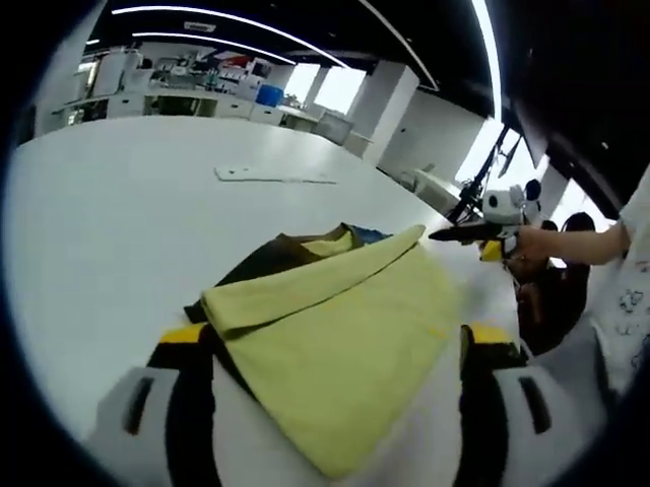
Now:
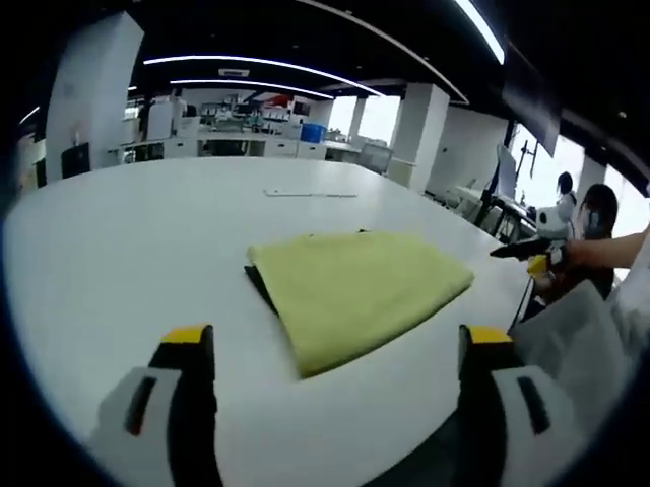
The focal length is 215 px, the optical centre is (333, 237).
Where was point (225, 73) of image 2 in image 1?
[191, 27]
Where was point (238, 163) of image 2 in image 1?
[186, 127]
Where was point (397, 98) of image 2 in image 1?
[362, 73]
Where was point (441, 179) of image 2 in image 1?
[395, 158]
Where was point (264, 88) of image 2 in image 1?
[226, 47]
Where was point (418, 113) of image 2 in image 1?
[384, 91]
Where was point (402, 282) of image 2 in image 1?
[440, 346]
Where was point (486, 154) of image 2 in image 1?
[445, 141]
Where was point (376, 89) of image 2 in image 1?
[343, 61]
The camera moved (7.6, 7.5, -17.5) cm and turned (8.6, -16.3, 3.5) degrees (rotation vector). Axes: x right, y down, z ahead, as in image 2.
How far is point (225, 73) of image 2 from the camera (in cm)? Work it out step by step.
In image 1: (191, 27)
Lens distortion: too large to triangulate
Depth by eye ≈ 420.0 cm
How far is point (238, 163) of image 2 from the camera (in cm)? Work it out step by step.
In image 1: (186, 127)
Lens distortion: too large to triangulate
Depth by eye ≈ 83.6 cm
